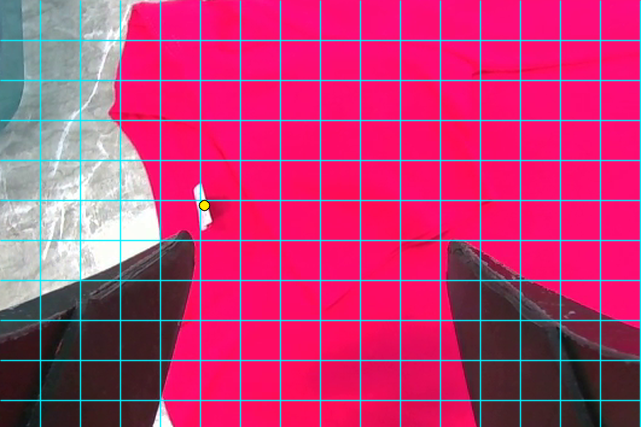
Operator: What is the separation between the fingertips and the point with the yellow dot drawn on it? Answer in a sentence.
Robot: Right now, the point with the yellow dot drawn on it is 181 mm from the gripper tips.
